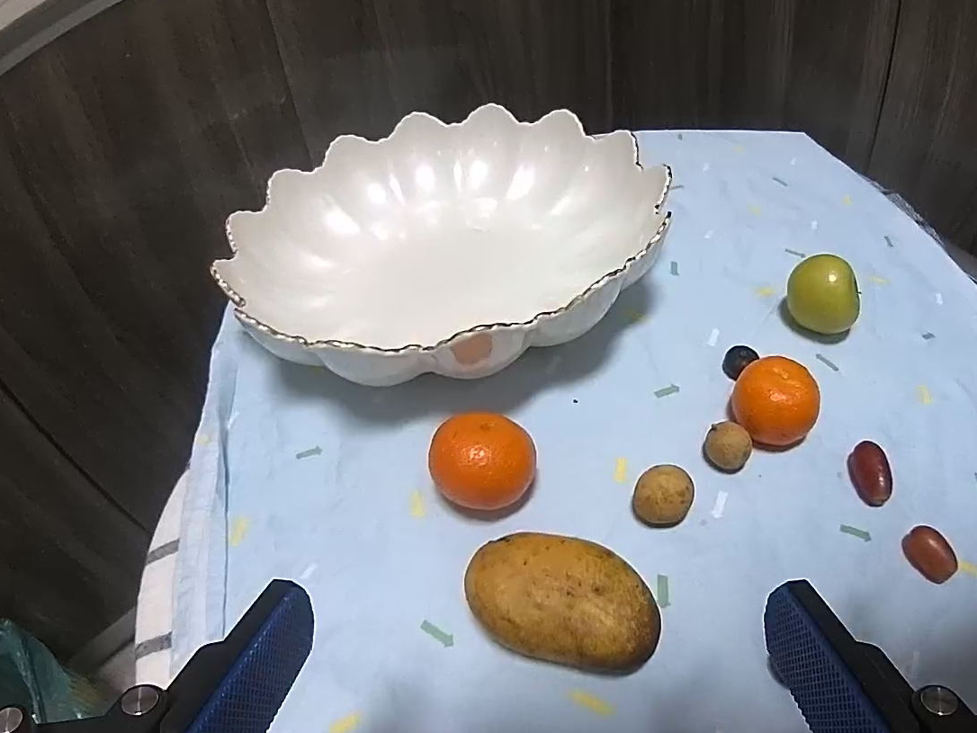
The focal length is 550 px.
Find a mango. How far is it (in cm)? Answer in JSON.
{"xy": [561, 612], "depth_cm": 18.7}
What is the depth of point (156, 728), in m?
0.057
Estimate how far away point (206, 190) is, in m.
0.421
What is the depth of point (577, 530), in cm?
24.1
